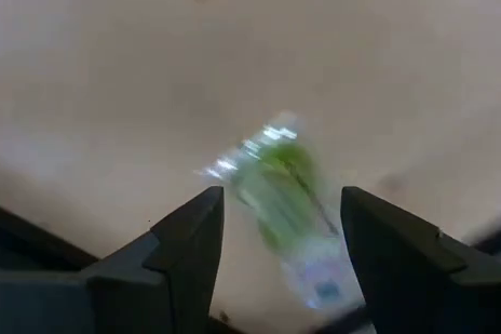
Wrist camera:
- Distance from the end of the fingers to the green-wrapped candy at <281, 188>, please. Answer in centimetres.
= 2.4
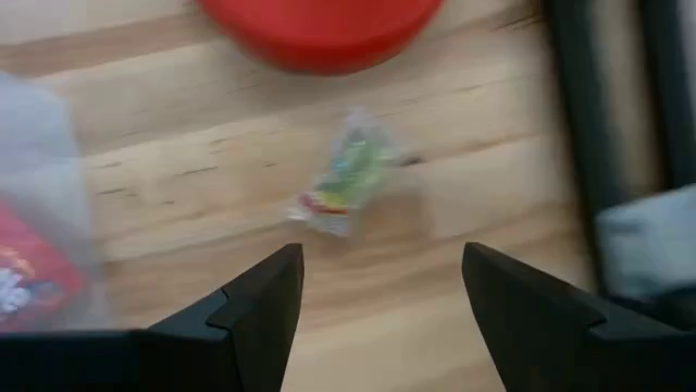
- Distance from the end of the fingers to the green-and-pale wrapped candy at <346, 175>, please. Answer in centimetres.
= 9.4
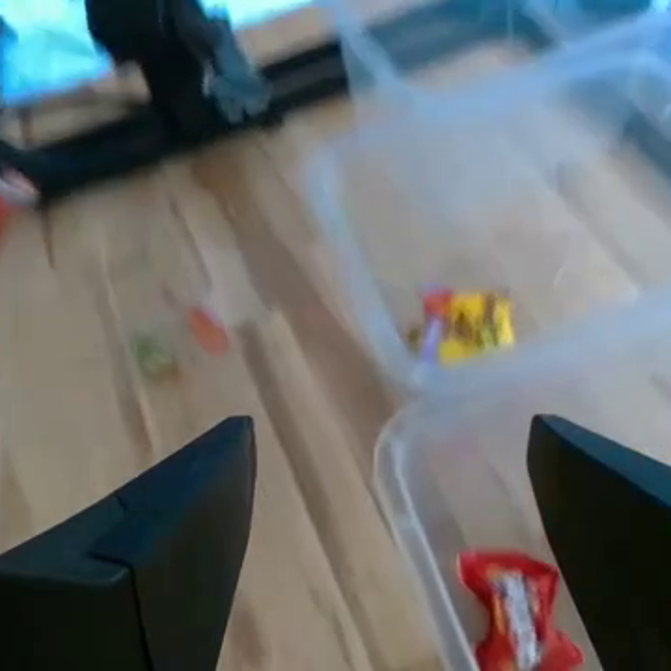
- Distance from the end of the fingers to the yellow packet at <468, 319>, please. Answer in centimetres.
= 34.2
